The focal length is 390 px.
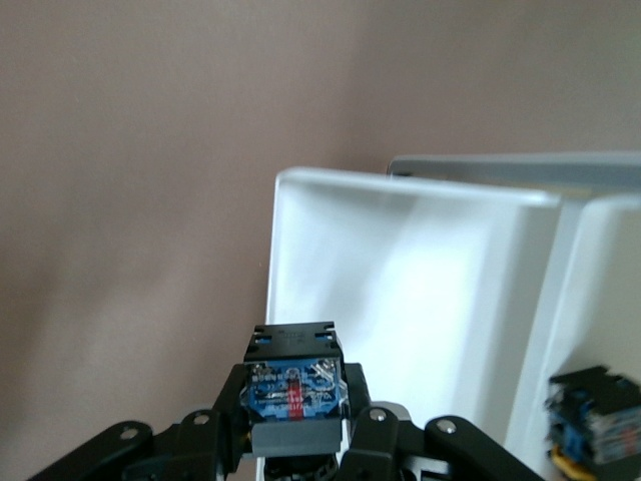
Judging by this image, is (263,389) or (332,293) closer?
(263,389)

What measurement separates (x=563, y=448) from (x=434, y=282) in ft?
0.335

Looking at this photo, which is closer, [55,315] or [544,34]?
[55,315]

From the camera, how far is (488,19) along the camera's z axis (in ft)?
1.177

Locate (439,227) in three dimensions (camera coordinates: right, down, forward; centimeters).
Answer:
(6.8, -0.8, 22.6)

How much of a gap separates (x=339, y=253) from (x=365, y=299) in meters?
0.033

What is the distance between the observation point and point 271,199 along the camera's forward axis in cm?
35.7

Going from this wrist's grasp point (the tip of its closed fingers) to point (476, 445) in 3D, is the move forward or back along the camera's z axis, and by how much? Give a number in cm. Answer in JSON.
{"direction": "back", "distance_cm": 6.4}

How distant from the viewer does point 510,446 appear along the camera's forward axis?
196 mm

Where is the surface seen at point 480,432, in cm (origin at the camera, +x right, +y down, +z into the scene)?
(4.4, 5.3, 10.6)

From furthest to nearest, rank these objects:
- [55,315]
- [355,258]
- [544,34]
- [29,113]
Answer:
[544,34]
[55,315]
[29,113]
[355,258]

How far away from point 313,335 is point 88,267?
10.99 inches

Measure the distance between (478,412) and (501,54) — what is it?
0.321 metres

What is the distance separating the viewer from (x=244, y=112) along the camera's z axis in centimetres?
33.5

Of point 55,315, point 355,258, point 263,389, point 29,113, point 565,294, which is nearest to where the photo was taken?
point 263,389

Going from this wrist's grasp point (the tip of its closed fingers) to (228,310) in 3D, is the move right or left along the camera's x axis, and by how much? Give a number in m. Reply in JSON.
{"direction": "left", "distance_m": 0.080}

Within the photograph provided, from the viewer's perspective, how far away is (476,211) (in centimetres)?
22.6

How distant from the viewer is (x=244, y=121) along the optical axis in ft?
1.105

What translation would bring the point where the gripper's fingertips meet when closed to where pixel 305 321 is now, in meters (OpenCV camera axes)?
(0.001, -0.014, 0.061)

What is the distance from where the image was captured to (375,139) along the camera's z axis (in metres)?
0.363

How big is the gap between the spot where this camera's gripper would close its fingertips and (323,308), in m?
0.066

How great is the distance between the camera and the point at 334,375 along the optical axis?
0.416 feet

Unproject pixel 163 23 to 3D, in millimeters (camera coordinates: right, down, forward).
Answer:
(-128, -175, 308)

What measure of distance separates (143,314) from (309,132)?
0.226m

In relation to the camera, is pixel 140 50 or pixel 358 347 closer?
pixel 358 347

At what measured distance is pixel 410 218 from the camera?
0.222 meters

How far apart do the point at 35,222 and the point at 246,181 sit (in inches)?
7.04
